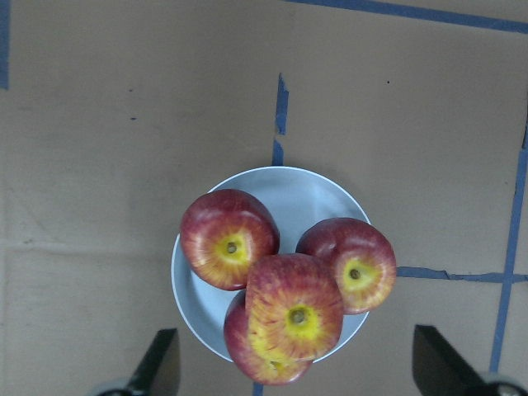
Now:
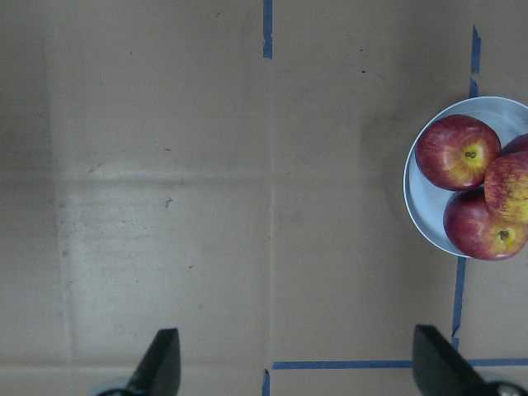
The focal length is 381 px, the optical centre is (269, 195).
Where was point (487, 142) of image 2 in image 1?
[252, 233]
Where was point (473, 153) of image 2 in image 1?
[232, 247]
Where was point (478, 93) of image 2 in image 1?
[283, 160]
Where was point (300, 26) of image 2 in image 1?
[49, 52]
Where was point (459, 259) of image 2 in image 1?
hidden
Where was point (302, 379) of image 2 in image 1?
out of view
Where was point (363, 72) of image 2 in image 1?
[132, 119]
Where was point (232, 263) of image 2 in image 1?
out of view
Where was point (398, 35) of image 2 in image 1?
[180, 76]
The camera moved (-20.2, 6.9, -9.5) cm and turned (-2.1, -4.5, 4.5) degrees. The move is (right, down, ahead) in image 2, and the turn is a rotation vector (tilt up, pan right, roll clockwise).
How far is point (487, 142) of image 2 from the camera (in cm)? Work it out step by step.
Same point in image 1: (252, 233)
Lens distortion: small
With the camera's turn undone = (252, 233) rotated by (2.1, 4.5, -4.5) degrees = (284, 219)
Parallax in x = 284 - 487 = -203 px
Pixels from centre = 284 - 269 = 15 px
Depth = (focal length * move right - pixels from centre * move ahead) / parallax = (381 * (-20.2) - 15 * (-9.5)) / (-203) = (-7696.2 - (-142.5)) / (-203) = -7553.7 / (-203) = 37.2 cm
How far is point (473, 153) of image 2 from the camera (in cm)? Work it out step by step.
Same point in image 1: (232, 247)
Lens distortion: small
With the camera's turn undone = (232, 247) rotated by (2.1, 4.5, -4.5) degrees = (266, 234)
Parallax in x = 266 - 473 = -207 px
Pixels from centre = 266 - 269 = -3 px
Depth = (focal length * move right - pixels from centre * move ahead) / parallax = (381 * (-20.2) - (-3) * (-9.5)) / (-207) = (-7696.2 - 28.5) / (-207) = -7724.7 / (-207) = 37.3 cm
